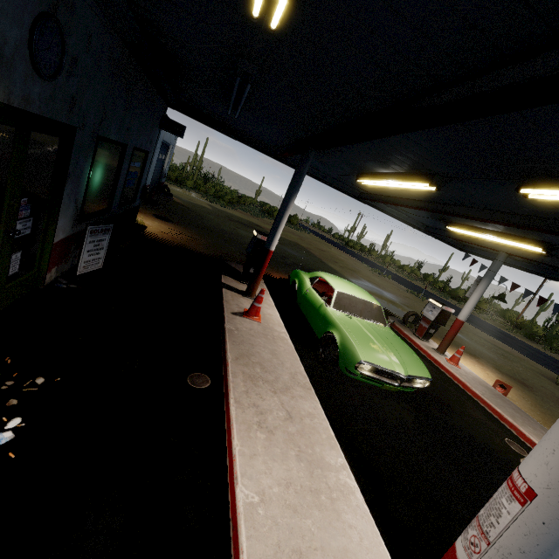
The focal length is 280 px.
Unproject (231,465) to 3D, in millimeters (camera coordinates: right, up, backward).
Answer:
(-494, -1935, -2900)

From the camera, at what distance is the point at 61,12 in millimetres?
2895

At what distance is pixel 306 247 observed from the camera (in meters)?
26.5

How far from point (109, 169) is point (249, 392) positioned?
536 centimetres

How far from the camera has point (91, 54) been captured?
12.1 feet

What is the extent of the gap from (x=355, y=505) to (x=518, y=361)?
16.4 meters

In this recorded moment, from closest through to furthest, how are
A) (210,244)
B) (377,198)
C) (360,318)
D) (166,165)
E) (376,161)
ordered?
(376,161)
(360,318)
(377,198)
(210,244)
(166,165)

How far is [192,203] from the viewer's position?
75.8 feet

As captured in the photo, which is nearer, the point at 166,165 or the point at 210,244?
the point at 210,244

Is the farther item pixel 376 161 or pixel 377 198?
pixel 377 198

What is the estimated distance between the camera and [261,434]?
10.9 ft

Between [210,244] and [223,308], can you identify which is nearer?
[223,308]

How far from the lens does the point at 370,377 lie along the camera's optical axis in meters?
5.13

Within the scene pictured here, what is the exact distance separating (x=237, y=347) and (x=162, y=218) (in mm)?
9974

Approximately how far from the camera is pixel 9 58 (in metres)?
2.46

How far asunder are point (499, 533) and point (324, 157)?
7949mm

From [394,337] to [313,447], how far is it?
3823 millimetres

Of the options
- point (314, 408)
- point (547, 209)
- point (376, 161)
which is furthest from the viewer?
point (376, 161)

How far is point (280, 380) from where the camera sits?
449 cm

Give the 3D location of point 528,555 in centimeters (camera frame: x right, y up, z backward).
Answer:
(101, -111, -113)

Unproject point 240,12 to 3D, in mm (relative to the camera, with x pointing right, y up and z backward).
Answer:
(-400, 2743, -2873)

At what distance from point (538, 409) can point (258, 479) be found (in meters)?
10.8

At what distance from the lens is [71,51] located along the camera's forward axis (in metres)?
3.25
